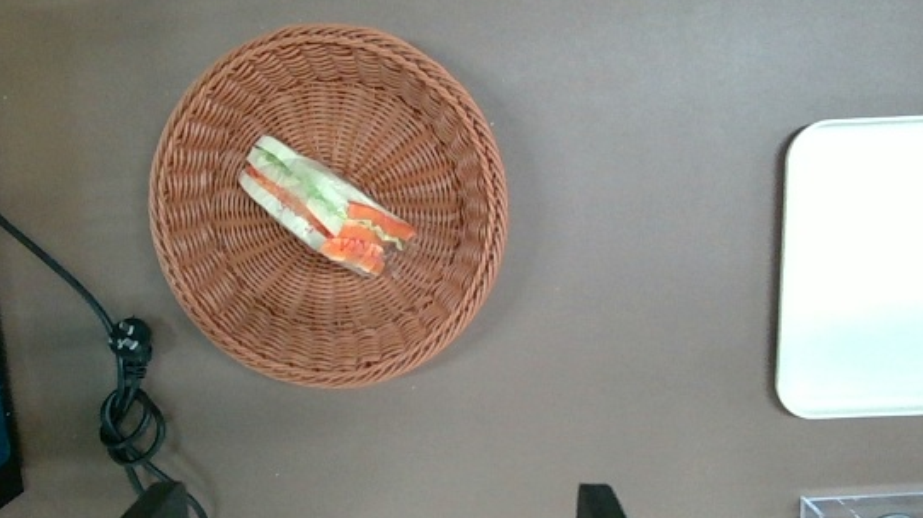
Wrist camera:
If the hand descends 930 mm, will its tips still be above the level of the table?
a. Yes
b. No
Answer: b
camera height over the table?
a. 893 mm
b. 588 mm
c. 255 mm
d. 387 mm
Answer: b
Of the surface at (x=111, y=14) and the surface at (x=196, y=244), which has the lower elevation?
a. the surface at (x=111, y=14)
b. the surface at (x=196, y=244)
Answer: a
